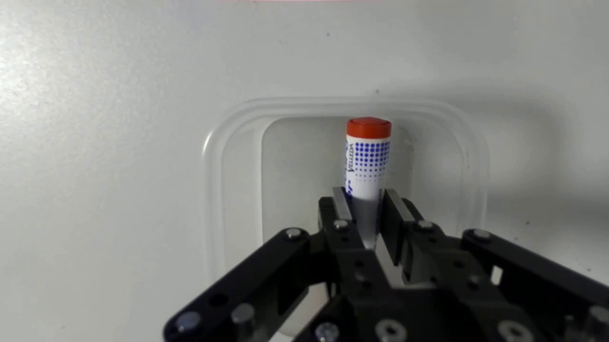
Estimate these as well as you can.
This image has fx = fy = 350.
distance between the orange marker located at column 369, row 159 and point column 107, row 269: 17.9 cm.
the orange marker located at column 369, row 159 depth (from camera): 15.4 cm.
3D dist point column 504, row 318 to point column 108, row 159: 20.3 cm.
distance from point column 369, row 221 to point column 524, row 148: 9.6 cm.
